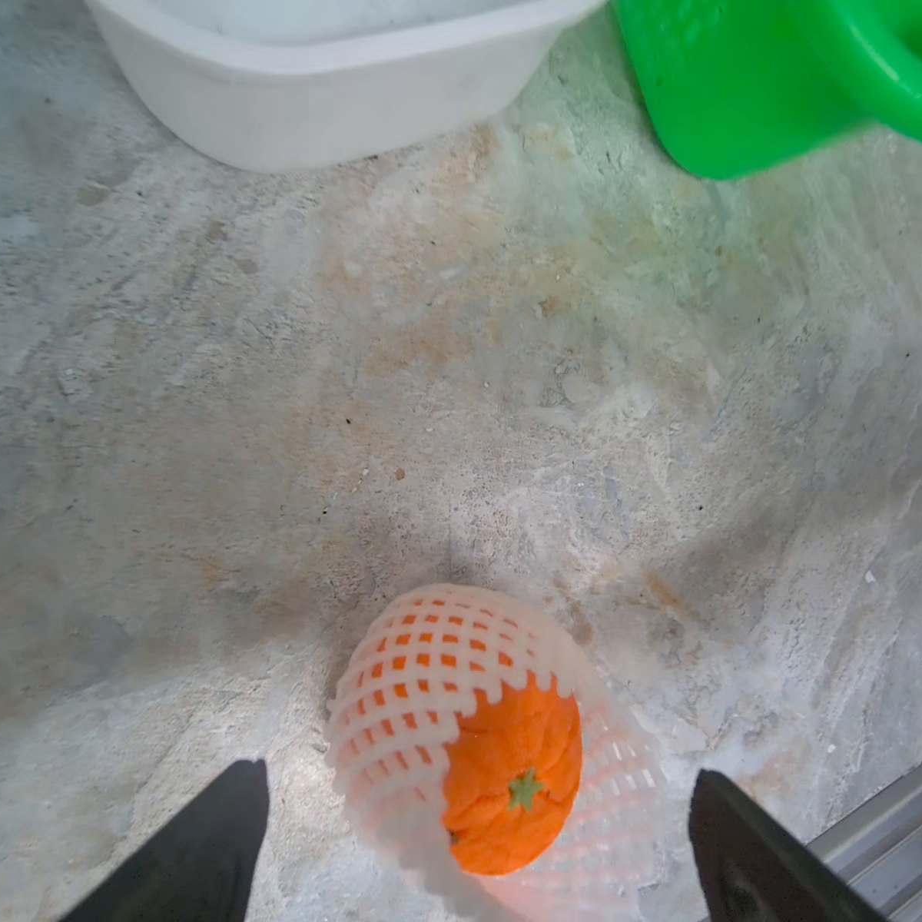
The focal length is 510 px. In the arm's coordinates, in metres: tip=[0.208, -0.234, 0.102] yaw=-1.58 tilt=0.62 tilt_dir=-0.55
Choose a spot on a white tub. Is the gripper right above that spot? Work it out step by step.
White tub: at (287, 84)
Where the gripper would land: (446, 722)
Offset right in the picture ≈ -0.036 m
Offset up in the picture ≈ 0.135 m
Picture right, in the arm's axes = (cos(yaw), sin(yaw)) = (cos(-1.58), sin(-1.58)) = (-0.009, -1.000)
Picture up, in the arm's axes = (-sin(yaw), cos(yaw)) = (1.000, -0.009)
Move = offset right * picture right + offset up * picture up = -0.036 * (-0.009, -1.000) + 0.135 * (1.000, -0.009) = (0.135, 0.035) m
Target = tip + move = (0.208, -0.234) + (0.135, 0.035) = (0.343, -0.199) m
Distance to move = sqrt(0.135^2 + 0.035^2) = 0.139 m
Lined up (within 0.02 m)? 0.139 >= 0.02, so no
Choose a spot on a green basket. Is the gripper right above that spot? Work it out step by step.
Green basket: at (764, 78)
Where the gripper would land: (446, 722)
Offset right in the picture ≈ 0.105 m
Offset up in the picture ≈ 0.175 m
Picture right, in the arm's axes = (cos(yaw), sin(yaw)) = (cos(-1.58), sin(-1.58)) = (-0.009, -1.000)
Picture up, in the arm's axes = (-sin(yaw), cos(yaw)) = (1.000, -0.009)
Move = offset right * picture right + offset up * picture up = 0.105 * (-0.009, -1.000) + 0.175 * (1.000, -0.009) = (0.174, -0.107) m
Target = tip + move = (0.208, -0.234) + (0.174, -0.107) = (0.382, -0.341) m
Distance to move = sqrt(0.174^2 + (-0.107)^2) = 0.204 m
Lined up (within 0.02 m)? 0.204 >= 0.02, so no
